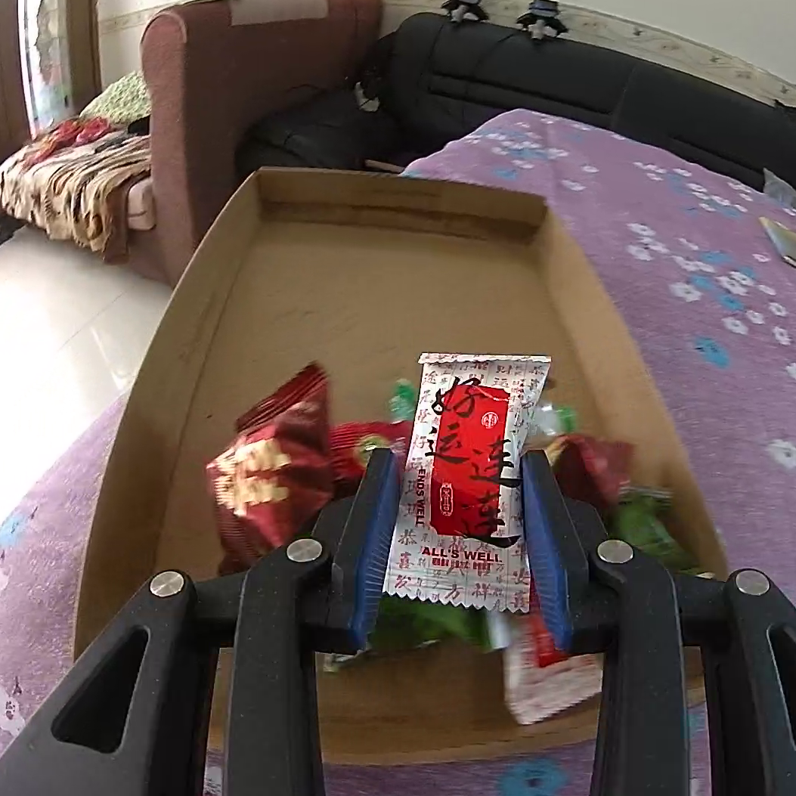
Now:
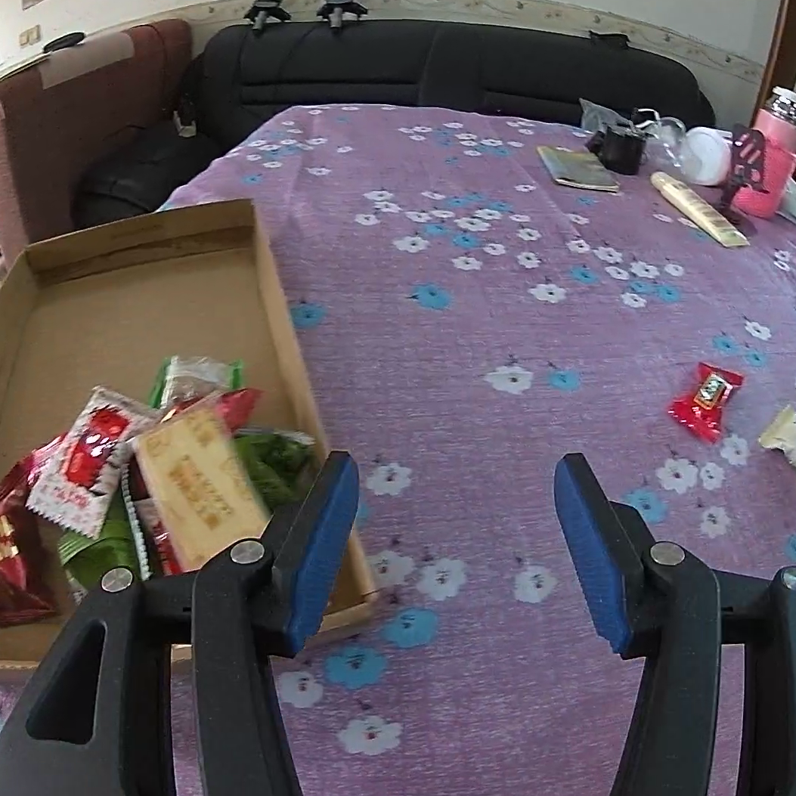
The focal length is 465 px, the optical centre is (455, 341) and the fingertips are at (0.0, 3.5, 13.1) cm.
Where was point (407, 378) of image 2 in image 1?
[708, 434]
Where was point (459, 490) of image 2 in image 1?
[757, 555]
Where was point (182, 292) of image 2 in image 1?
[459, 277]
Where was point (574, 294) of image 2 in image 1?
out of view
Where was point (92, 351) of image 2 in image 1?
[340, 314]
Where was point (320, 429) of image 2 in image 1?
[696, 484]
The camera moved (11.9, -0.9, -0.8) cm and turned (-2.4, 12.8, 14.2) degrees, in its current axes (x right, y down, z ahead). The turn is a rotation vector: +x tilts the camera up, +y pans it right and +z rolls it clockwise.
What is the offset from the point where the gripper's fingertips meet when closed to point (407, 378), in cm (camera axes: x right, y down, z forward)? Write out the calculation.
In image 1: (708, 434)
Lens distortion: too large to triangulate
Depth ~ 26.0 cm
Right of the camera = (x - centre x) * depth / focal length = (407 - 455) * 26.0 / 465 = -2.7 cm
Down from the camera = (y - centre y) * depth / focal length = (378 - 341) * 26.0 / 465 = 2.1 cm
From the fingertips = (right, down, depth) - fingertips = (-2.7, 2.1, 26.0) - (0.0, 3.5, 13.1) = (-2.7, -1.4, 12.9) cm
Between the fingers? no
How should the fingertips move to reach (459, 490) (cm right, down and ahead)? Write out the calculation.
In image 1: (757, 555)
Lens distortion: too large to triangulate
Depth ~ 21.0 cm
Right of the camera ~ 0.2 cm
Down from the camera ~ 7.0 cm
From the fingertips = (right, down, depth) - fingertips = (0.2, 7.0, 21.0) - (0.0, 3.5, 13.1) = (0.2, 3.5, 7.9) cm
Between the fingers? no
